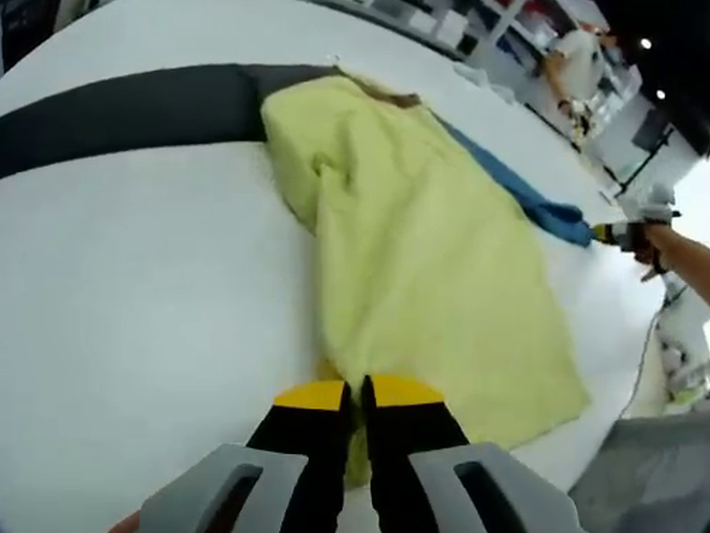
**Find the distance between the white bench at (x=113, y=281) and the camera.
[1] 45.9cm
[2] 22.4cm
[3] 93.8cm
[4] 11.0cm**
4

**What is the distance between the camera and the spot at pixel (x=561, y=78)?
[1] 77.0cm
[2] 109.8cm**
2

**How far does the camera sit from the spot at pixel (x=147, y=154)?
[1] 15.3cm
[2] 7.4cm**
1

